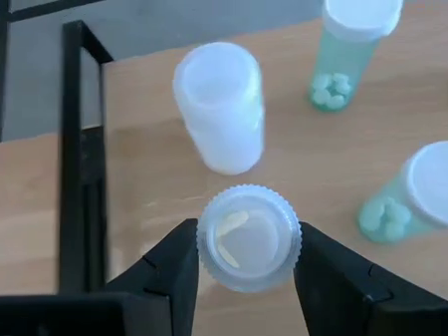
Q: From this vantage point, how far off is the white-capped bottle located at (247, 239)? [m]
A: 0.095m
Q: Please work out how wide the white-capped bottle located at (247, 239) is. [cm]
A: 3.0cm
